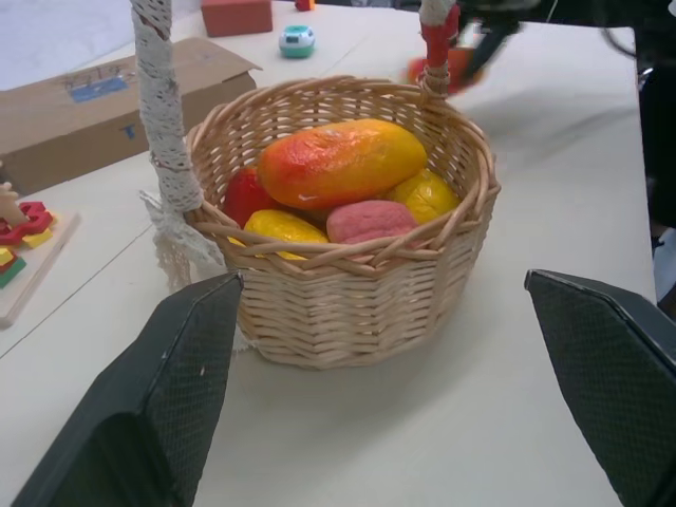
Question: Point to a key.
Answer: Not found

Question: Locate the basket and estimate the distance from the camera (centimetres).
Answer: (349, 307), 20.5cm

